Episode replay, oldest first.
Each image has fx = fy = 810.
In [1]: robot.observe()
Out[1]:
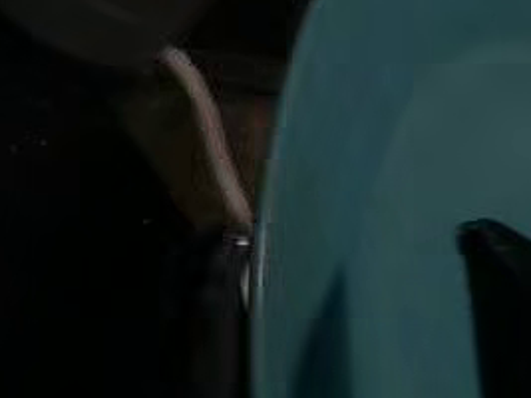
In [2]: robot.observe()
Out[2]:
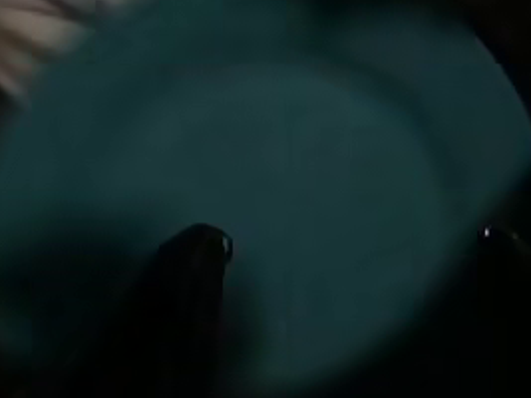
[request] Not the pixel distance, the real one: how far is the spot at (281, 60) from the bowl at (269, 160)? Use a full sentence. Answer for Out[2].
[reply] The 3D distance between the spot at (281, 60) and the bowl at (269, 160) comes to 0.034m.
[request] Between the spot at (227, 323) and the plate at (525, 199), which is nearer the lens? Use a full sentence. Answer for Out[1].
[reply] Measured from the camera, the closer of the plate at (525, 199) and the spot at (227, 323) is the spot at (227, 323).
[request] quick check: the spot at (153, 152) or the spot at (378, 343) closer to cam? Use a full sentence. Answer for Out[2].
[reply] The spot at (153, 152) and the spot at (378, 343) differ in depth, and the closer of them is the spot at (378, 343).
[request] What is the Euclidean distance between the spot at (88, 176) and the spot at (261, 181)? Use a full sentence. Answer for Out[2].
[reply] The spot at (88, 176) and the spot at (261, 181) sit about 0.051m from each other.
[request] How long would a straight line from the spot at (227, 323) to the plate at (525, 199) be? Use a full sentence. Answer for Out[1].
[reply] The distance separating the spot at (227, 323) and the plate at (525, 199) is roughly 0.103m.
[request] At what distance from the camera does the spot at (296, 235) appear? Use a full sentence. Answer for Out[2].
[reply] The photo places the spot at (296, 235) at a depth of 0.219m.
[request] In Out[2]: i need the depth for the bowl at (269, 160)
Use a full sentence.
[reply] The photo places the bowl at (269, 160) at a depth of 0.230m.
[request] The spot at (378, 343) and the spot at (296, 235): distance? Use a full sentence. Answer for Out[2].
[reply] The Euclidean distance from the spot at (378, 343) to the spot at (296, 235) measures 0.037m.
